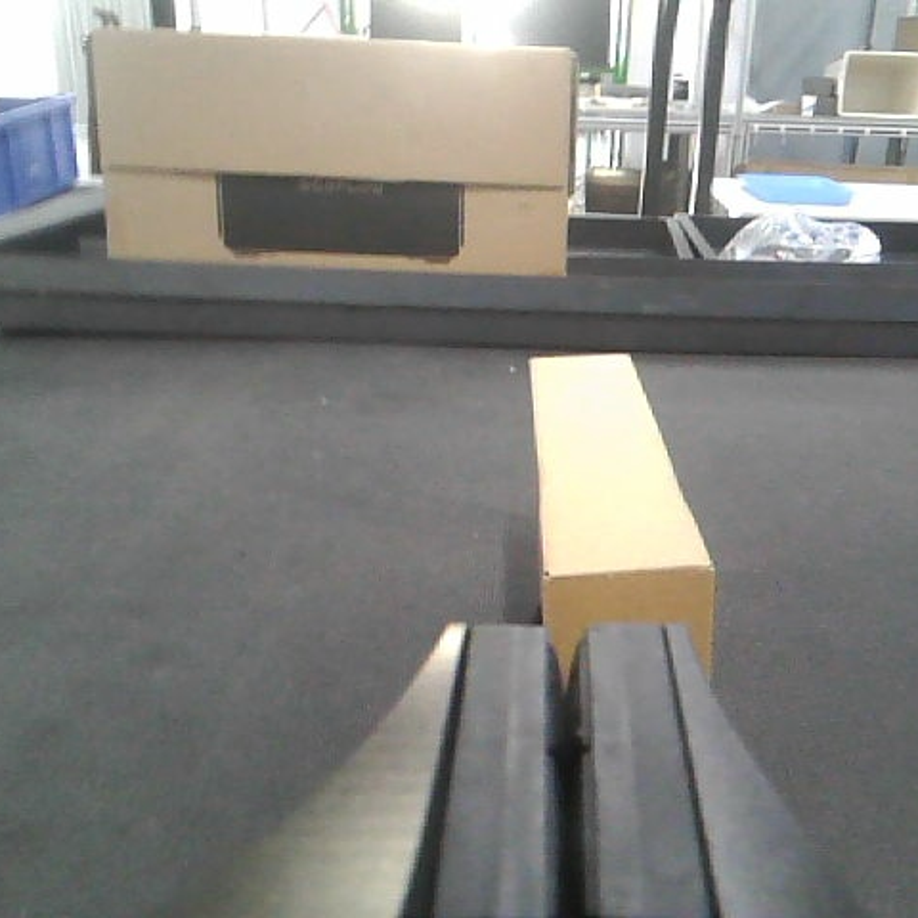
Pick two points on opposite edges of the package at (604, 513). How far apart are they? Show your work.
True span ≈ 5.5 cm
Opposite edges: (539, 517), (690, 509)
Apparent span = √((690 − 539)² + (517 − 509)²) = 151 px
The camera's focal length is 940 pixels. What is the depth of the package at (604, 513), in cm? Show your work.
Depth = focal length × true span ÷ apparent span = 940 × 5.5 ÷ 151 = 34.2 cm
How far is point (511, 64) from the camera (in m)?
0.933
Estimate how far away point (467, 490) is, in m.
0.683
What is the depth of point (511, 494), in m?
0.682
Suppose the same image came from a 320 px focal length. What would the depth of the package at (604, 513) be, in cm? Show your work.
Depth = focal length × true span ÷ apparent span = 320 × 5.5 ÷ 151 = 11.7 cm
